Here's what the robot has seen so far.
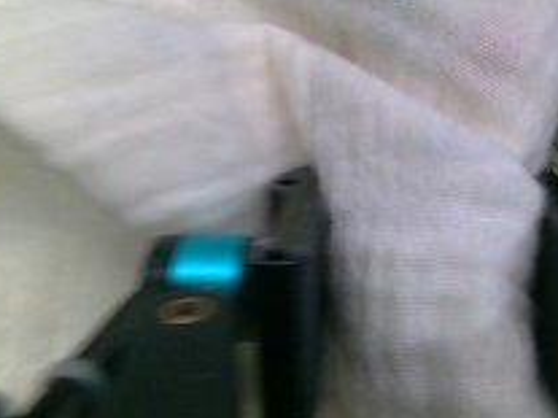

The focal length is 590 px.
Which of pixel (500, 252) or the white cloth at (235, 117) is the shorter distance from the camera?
pixel (500, 252)
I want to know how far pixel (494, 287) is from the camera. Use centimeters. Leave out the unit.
8.8
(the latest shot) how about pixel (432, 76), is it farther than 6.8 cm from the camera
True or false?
true
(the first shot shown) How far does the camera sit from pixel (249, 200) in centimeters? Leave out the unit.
11.8
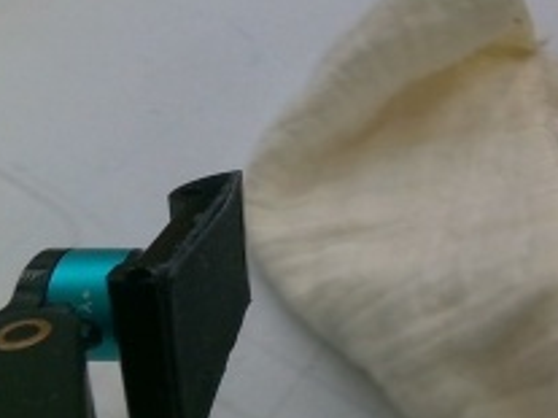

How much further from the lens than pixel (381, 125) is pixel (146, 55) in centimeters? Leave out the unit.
7.5
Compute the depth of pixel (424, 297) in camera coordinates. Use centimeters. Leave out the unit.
16.0
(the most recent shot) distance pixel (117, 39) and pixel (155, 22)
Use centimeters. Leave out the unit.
2.3
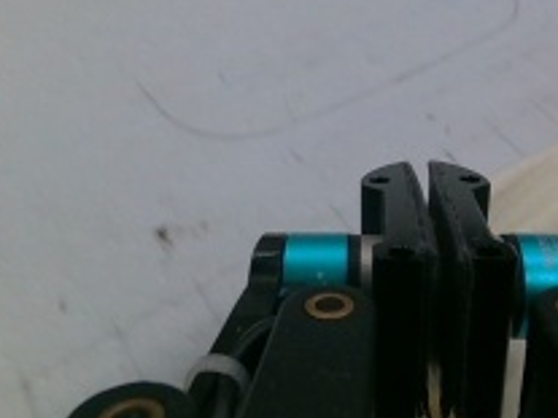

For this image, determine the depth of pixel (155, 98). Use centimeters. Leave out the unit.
17.9
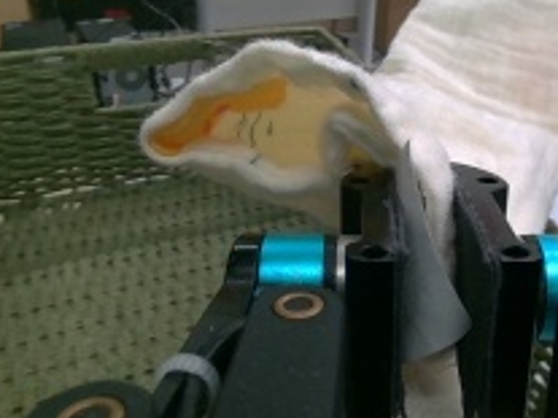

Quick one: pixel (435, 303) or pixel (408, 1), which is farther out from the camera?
pixel (408, 1)
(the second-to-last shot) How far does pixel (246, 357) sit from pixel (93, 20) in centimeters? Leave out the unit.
16.0
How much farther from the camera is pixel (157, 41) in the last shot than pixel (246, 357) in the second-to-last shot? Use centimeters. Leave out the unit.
33.9
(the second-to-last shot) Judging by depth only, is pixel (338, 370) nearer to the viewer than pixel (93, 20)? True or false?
true
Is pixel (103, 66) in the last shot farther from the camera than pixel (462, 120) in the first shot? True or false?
true
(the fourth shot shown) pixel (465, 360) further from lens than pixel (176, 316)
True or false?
false
